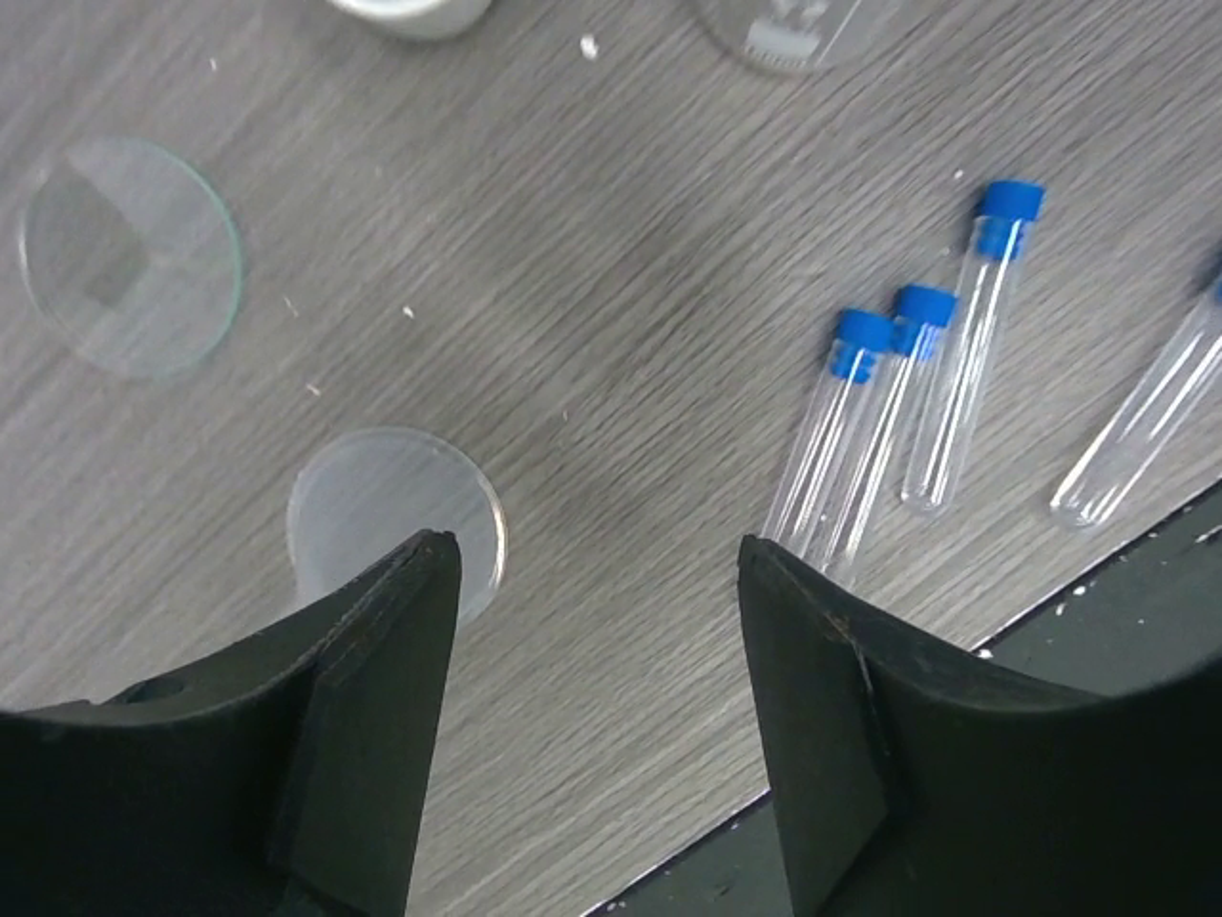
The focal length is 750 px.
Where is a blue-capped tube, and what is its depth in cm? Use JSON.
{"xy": [863, 333], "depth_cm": 18.7}
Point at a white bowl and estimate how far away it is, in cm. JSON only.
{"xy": [426, 27], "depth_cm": 16.4}
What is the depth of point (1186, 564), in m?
0.201
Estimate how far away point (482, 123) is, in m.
0.189
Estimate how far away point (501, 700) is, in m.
0.221
